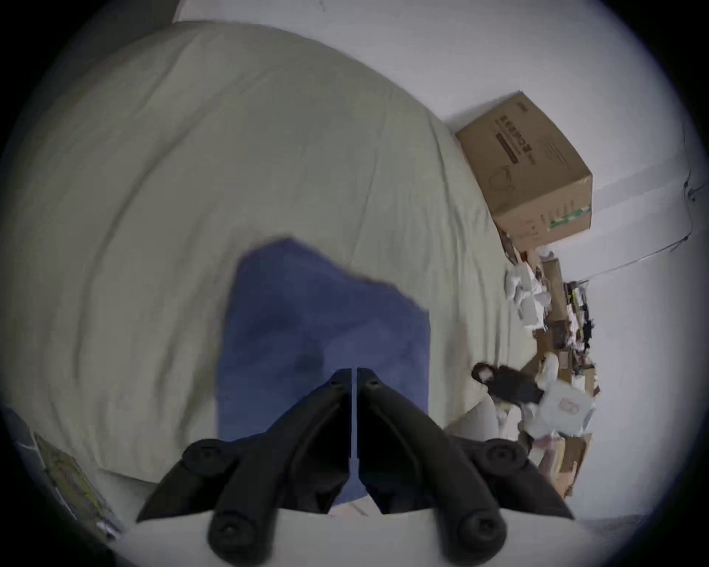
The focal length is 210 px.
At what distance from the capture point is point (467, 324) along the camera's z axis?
341 millimetres

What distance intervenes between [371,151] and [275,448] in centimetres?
38.4

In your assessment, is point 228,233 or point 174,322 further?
point 228,233

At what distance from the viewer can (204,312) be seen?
134 millimetres

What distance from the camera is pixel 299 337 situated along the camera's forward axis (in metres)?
0.17

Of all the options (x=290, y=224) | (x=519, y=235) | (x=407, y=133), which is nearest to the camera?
(x=290, y=224)

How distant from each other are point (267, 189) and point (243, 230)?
5.5 cm

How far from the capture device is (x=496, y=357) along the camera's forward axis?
16.15 inches

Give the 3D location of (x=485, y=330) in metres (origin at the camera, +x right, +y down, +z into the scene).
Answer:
(0.282, 0.100, 0.390)

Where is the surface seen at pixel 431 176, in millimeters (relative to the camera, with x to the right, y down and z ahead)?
(173, -245, 418)

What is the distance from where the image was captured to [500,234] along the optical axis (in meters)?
0.72

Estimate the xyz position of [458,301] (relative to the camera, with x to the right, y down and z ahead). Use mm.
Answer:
(181, 29, 338)

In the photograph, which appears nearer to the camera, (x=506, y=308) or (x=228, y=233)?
(x=228, y=233)

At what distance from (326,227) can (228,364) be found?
0.16m

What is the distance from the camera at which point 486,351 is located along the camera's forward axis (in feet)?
1.24

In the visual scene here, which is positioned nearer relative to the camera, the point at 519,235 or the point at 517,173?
the point at 517,173

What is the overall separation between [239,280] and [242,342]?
0.05 meters

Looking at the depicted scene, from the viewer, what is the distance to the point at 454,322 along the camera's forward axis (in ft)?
1.03

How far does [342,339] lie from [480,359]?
1.043 feet

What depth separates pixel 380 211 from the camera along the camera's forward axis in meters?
0.28

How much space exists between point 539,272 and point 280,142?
1617mm

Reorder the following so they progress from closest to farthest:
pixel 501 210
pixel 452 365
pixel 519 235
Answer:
pixel 452 365 → pixel 501 210 → pixel 519 235

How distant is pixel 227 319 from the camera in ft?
0.47
